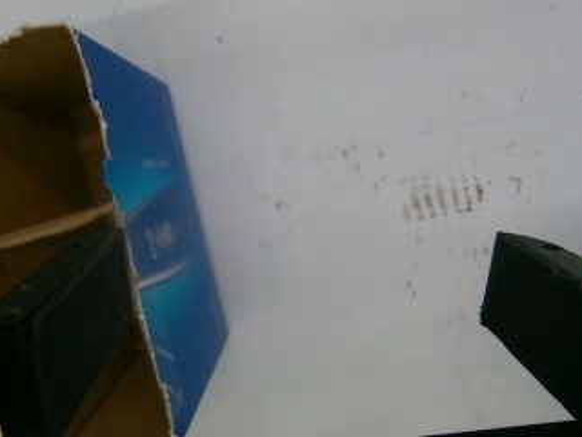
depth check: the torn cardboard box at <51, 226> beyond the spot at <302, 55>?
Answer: no
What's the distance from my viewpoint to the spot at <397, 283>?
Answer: Looks like 14.9 inches.
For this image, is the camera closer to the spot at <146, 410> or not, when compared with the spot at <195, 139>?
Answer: yes
